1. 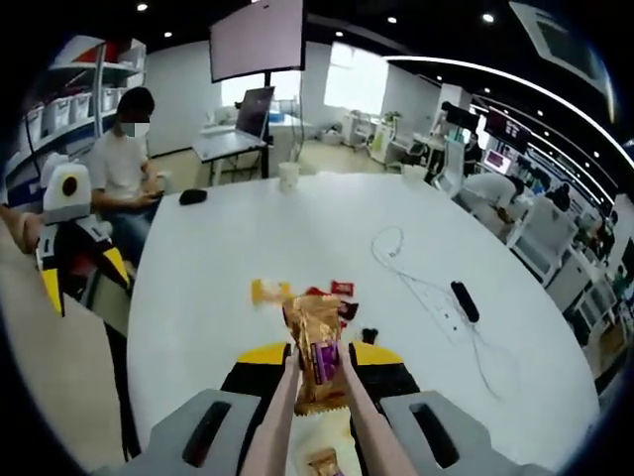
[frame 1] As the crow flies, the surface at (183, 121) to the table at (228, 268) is 4.61 m.
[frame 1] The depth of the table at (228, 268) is 0.40 m.
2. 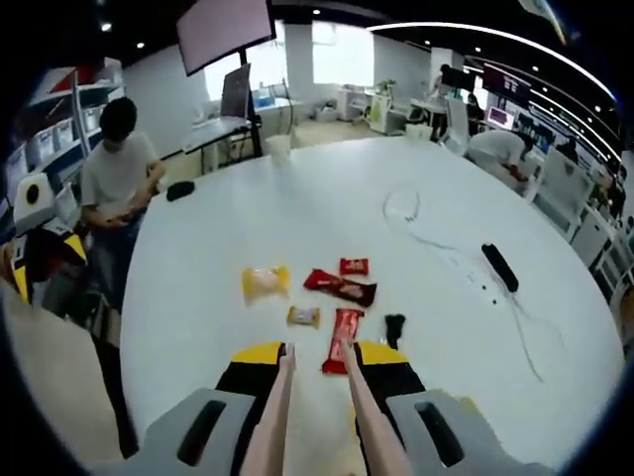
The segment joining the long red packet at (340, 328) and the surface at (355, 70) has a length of 5.60 m.
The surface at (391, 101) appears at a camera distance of 2.78 m.
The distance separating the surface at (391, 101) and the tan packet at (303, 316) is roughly 3.77 m.
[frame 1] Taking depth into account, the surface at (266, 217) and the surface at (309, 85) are 4.77 m apart.
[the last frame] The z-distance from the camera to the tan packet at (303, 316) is 0.26 m.
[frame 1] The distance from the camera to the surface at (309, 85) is 3.74 m.
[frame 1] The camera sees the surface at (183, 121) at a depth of 3.11 m.
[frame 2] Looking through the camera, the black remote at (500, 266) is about 0.28 m away.
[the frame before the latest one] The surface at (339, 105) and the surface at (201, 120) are 3.16 m apart.
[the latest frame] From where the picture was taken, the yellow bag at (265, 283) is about 0.29 m away.
